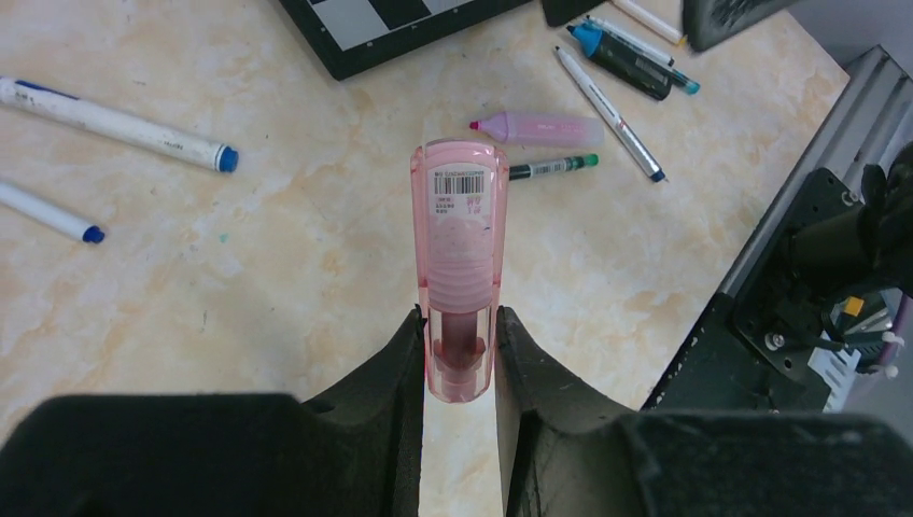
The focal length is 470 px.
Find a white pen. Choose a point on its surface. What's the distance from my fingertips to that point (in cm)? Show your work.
Where the fingertips would meet: pixel (464, 319), depth ≈ 14.9 cm
White pen: pixel (648, 164), depth ≈ 35.7 cm
Ahead = object depth - fingertip depth = 35.7 - 14.9 = 20.8 cm
Right of the fingertips ≈ 14.2 cm
Down from the fingertips ≈ -9.2 cm
Straight-line distance = sqrt(ahead^2 + right^2 + down^2) = sqrt(20.8^2 + 14.2^2 + (-9.2)^2) = 26.8 cm
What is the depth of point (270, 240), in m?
0.266
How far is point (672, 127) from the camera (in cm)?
38.5
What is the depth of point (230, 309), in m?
0.251
